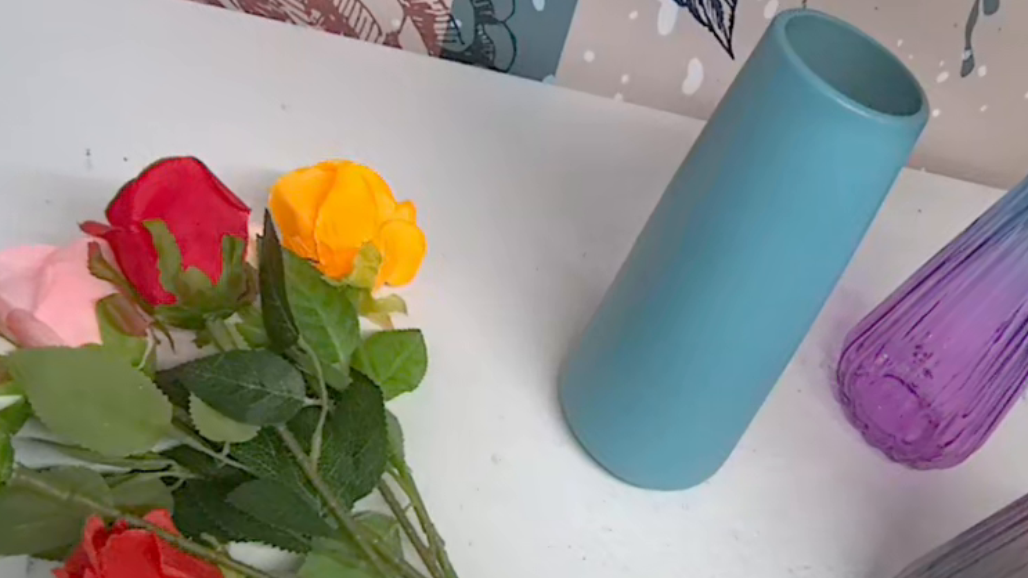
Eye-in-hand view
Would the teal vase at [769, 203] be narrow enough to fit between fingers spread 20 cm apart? Yes.
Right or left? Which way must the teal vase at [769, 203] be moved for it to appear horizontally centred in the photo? Left.
